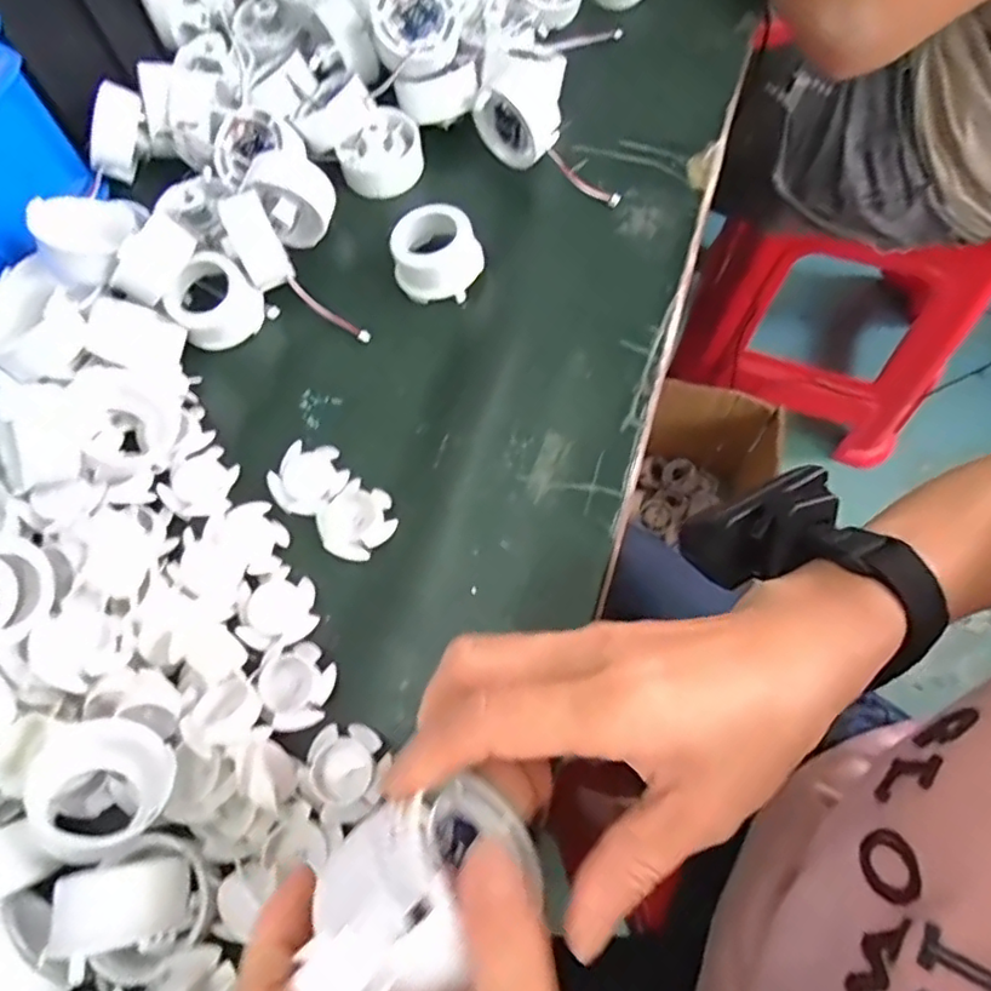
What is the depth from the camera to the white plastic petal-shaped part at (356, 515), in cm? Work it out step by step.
Edges: (325, 550), (386, 492)
Actual size across the line of sight ≈ 4.5 cm
Size in the image = sqrt((386 - 325)^2 + (550 - 492)^2) = 84 px
Focal length ≈ 680 px
Distance = focal length * actual size / size in the image = 680 * 4.5 / 84 = 36.4 cm
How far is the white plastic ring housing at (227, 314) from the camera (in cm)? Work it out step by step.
Edges: (182, 269), (246, 341)
Actual size across the line of sight ≈ 5.9 cm
Size in the image = sqrt((246 - 182)^2 + (341 - 269)^2) = 96 px
Distance = focal length * actual size / size in the image = 680 * 5.9 / 96 = 41.8 cm
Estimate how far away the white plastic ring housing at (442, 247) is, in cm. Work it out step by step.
Edges: (437, 203), (436, 301)
Actual size across the line of sight ≈ 6.0 cm
Size in the image = sqrt((437 - 436)^2 + (301 - 203)^2) = 98 px
Distance = focal length * actual size / size in the image = 680 * 6.0 / 98 = 41.6 cm
